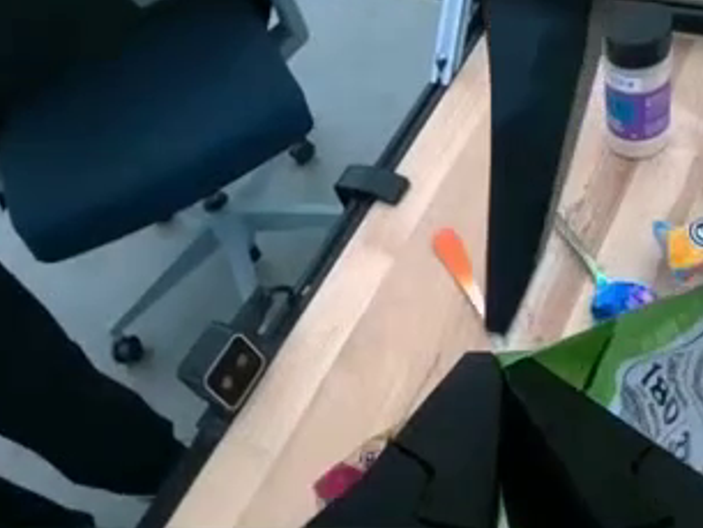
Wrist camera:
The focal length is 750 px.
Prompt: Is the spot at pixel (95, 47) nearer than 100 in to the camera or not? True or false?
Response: true

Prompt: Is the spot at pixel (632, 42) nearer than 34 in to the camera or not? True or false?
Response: true

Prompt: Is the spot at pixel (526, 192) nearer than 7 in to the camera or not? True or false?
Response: true

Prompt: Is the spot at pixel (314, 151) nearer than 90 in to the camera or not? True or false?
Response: true

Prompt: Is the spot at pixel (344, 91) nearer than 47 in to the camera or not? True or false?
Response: false

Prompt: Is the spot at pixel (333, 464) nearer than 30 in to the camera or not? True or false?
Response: true

